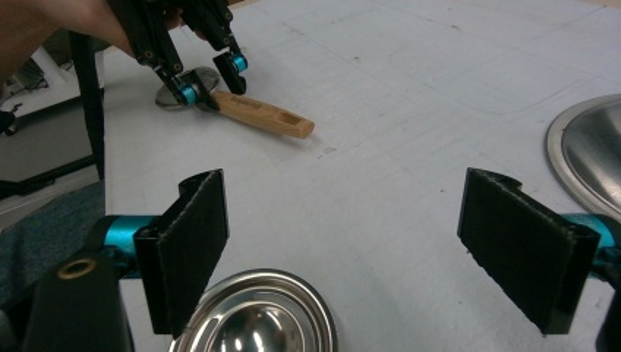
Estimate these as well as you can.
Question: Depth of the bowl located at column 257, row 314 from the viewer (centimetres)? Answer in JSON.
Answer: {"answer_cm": 14.7}

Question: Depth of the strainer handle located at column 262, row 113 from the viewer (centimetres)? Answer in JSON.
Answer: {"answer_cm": 25.5}

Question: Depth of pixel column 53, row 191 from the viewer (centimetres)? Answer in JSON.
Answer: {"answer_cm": 134.5}

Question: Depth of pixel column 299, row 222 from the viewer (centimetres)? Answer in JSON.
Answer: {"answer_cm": 19.4}

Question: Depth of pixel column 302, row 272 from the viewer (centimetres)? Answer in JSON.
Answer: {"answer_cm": 17.0}

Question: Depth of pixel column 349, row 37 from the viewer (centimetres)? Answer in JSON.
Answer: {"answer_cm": 37.5}

